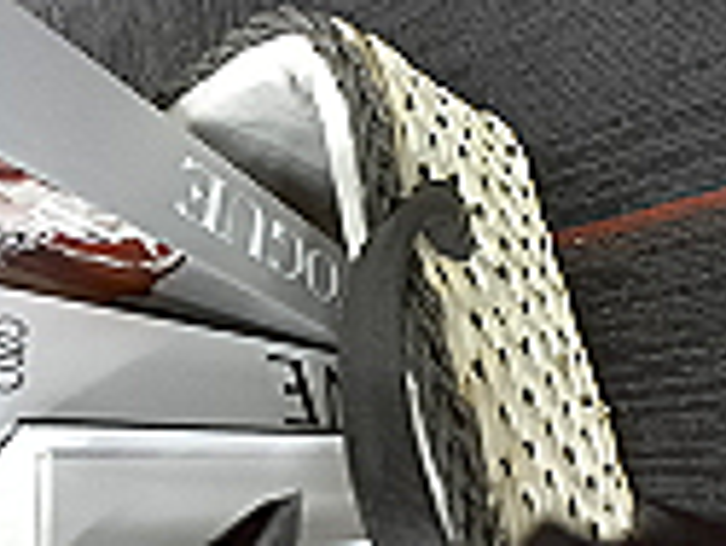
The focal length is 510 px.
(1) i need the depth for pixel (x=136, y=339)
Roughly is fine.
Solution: 0.16 meters
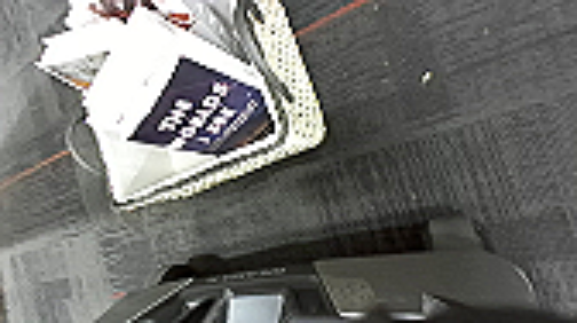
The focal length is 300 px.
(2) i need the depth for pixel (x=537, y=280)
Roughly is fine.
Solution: 0.43 meters
